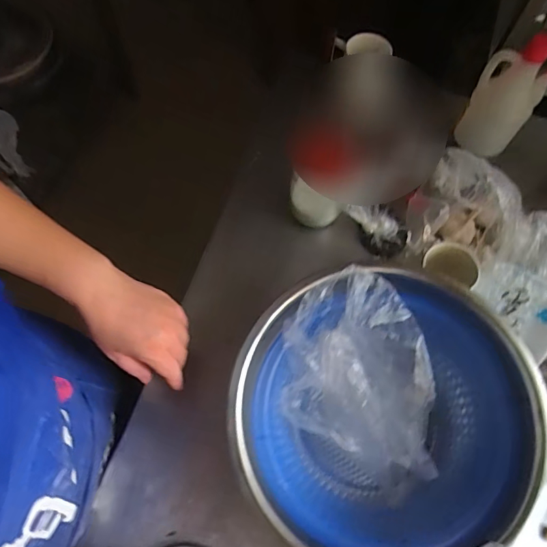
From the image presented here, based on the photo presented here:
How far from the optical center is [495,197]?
0.620 meters

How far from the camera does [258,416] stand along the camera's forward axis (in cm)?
49.5

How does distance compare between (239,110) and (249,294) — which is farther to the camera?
(239,110)

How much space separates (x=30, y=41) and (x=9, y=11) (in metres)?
0.107

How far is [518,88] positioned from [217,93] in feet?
4.348

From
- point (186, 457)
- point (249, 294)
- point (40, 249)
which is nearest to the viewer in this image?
point (40, 249)

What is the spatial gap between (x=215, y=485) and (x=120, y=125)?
4.934ft

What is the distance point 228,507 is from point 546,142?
0.791 metres

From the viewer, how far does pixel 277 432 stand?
524 mm

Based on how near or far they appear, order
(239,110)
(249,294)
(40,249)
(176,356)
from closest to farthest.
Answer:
(40,249) < (176,356) < (249,294) < (239,110)

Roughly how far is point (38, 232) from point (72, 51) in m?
1.638

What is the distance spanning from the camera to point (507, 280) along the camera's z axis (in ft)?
1.987

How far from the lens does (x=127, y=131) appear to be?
1.725m

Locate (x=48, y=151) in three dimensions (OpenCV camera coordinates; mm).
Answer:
(-800, -434, 1616)

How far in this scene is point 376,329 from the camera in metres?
0.503

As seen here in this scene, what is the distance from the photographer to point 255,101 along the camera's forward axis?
1.603 metres

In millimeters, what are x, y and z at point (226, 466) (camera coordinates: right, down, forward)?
(-60, 244, 577)

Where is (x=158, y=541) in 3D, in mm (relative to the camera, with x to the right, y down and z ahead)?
(-134, 313, 531)

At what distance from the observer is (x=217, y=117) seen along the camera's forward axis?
1.704 m

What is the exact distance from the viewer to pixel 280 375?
561mm

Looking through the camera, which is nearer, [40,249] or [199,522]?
[40,249]

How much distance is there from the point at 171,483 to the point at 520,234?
569mm
